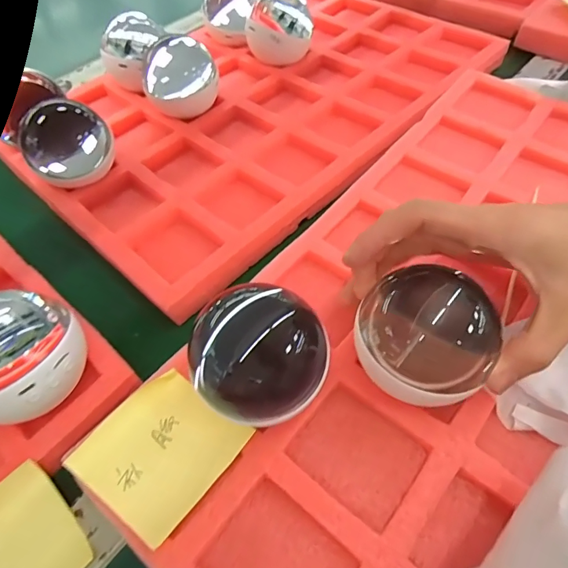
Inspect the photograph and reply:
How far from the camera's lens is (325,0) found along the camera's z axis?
0.603m

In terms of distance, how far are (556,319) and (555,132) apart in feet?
0.851

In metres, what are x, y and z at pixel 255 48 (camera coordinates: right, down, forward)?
(-0.033, -0.273, 0.493)

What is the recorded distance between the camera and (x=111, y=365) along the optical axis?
0.282m

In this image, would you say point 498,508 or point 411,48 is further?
point 411,48

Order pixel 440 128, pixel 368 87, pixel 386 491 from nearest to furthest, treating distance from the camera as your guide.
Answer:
pixel 386 491, pixel 440 128, pixel 368 87

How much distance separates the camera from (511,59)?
20.69 inches

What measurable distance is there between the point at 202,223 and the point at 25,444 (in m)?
0.195

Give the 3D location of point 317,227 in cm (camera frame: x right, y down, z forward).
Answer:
(2.6, -4.4, 33.3)

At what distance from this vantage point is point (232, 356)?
0.220m

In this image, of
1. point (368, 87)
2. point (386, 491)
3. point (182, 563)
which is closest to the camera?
point (182, 563)

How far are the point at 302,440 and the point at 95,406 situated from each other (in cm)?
13.1

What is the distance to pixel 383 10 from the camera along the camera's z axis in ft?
1.835

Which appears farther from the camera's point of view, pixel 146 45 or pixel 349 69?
pixel 349 69

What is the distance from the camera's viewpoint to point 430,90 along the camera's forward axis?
44.3 centimetres

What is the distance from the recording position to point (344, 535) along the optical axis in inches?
8.35

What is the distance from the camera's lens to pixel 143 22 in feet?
1.482

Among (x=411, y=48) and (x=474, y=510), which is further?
(x=411, y=48)

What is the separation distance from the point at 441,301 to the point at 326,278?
10.5 cm

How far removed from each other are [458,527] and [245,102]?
415mm

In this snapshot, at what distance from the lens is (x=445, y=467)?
0.225 m

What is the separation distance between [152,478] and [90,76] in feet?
1.655

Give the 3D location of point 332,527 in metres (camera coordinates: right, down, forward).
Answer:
(0.024, 0.123, 0.214)
